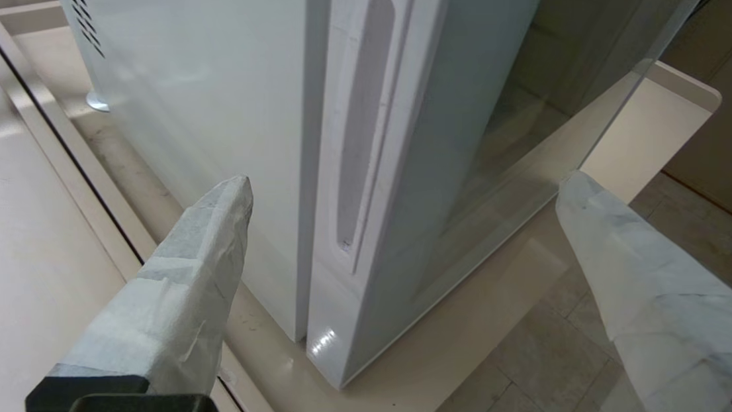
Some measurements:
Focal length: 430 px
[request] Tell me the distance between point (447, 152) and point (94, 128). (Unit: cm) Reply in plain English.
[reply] Around 48.5 cm, point to point.
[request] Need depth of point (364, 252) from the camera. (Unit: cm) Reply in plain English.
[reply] Depth: 19.5 cm.
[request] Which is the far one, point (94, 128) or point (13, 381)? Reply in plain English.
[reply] It's point (94, 128).
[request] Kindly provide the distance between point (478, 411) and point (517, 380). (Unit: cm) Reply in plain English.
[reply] roughly 17.1 cm
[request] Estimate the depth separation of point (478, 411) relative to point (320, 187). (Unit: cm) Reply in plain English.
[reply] Close to 103.2 cm.
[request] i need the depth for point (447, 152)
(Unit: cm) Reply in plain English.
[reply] It's 17.6 cm away.
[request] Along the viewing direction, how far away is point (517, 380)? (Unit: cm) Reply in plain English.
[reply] 130.9 cm, roughly.
